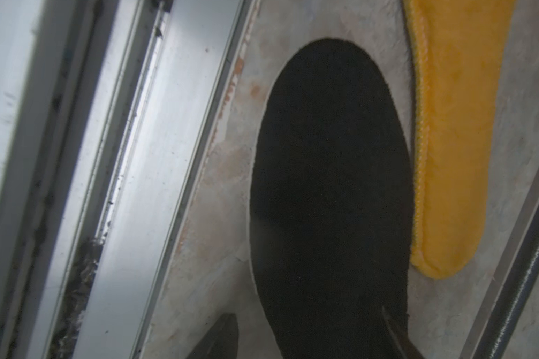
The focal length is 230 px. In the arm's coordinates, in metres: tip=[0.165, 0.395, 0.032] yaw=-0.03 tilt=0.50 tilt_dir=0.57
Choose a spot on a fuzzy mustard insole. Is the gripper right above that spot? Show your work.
Fuzzy mustard insole: at (457, 1)
Going straight down, the gripper lands at: (293, 304)
Gap right in the image ~ 0.083 m
Gap up in the image ~ 0.129 m
Image right, in the arm's axes = (cos(yaw), sin(yaw)) = (cos(-0.03), sin(-0.03)) = (1.000, -0.030)
Image up, in the arm's axes = (-sin(yaw), cos(yaw)) = (0.030, 1.000)
Move = gap right * image right + gap up * image up = 0.083 * (1.000, -0.030) + 0.129 * (0.030, 1.000) = (0.087, 0.127) m
Goal = tip + move = (0.165, 0.395) + (0.087, 0.127) = (0.252, 0.522) m
Length of the move = sqrt(0.087**2 + 0.127**2) = 0.154 m
Lined up (within 0.02 m)? 0.154 >= 0.02, so no
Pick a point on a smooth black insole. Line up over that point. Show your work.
Smooth black insole: at (332, 188)
Going straight down, the gripper lands at: (293, 304)
Gap right in the image ~ 0.019 m
Gap up in the image ~ 0.049 m
Image right, in the arm's axes = (cos(yaw), sin(yaw)) = (cos(-0.03), sin(-0.03)) = (1.000, -0.030)
Image up, in the arm's axes = (-sin(yaw), cos(yaw)) = (0.030, 1.000)
Move = gap right * image right + gap up * image up = 0.019 * (1.000, -0.030) + 0.049 * (0.030, 1.000) = (0.020, 0.048) m
Goal = tip + move = (0.165, 0.395) + (0.020, 0.048) = (0.185, 0.443) m
Length of the move = sqrt(0.020**2 + 0.048**2) = 0.052 m
Already lined up (within 0.02 m)? 0.052 >= 0.02, so no
